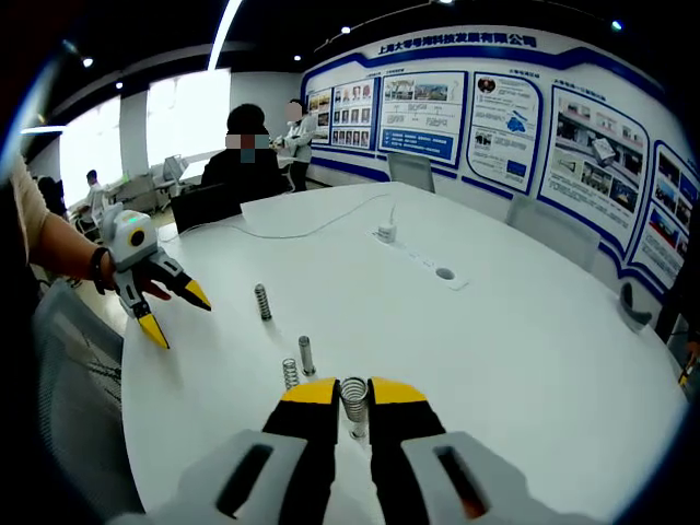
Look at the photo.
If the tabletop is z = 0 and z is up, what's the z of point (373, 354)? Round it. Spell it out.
zero centimetres
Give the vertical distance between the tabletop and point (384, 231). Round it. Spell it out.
three centimetres
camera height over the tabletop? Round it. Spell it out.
twenty-four centimetres
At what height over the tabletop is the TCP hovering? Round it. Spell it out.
twelve centimetres
